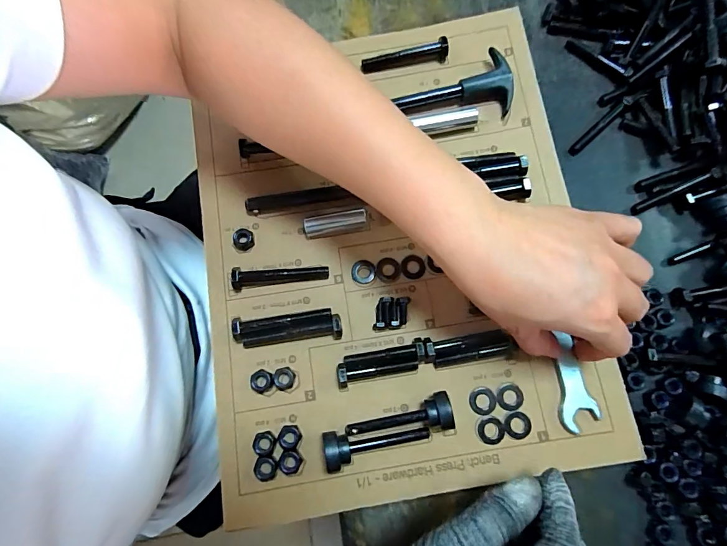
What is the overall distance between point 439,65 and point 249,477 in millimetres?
369

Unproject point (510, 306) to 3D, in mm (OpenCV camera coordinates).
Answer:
(85, 20, 229)

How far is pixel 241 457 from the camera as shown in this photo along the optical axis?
28.5cm

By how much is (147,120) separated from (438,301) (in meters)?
1.351

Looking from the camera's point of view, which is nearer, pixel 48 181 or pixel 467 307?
pixel 48 181

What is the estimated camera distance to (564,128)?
15.42 inches

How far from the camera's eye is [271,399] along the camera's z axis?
29.7 centimetres

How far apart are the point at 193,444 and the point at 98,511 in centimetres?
16.4

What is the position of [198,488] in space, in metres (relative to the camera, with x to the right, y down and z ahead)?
(-0.159, 0.207, 0.380)

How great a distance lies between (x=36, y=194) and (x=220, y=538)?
1.096 metres

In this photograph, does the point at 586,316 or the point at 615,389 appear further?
the point at 615,389

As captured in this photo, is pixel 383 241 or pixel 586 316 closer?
pixel 586 316

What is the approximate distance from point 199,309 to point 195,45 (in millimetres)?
229

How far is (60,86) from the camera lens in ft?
0.707

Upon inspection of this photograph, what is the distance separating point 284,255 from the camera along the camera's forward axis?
325 millimetres

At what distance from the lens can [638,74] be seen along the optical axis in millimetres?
378

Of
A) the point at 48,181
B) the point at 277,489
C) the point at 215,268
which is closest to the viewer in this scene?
the point at 48,181

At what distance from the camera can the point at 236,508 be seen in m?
0.275

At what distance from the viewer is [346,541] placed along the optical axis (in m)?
0.321

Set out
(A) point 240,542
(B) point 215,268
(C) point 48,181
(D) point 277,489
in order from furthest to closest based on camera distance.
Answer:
(A) point 240,542 > (B) point 215,268 > (D) point 277,489 > (C) point 48,181

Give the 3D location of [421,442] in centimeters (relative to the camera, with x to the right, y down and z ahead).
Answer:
(4.3, 12.5, 29.1)

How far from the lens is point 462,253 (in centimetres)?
22.2

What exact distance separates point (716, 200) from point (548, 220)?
23.4 centimetres
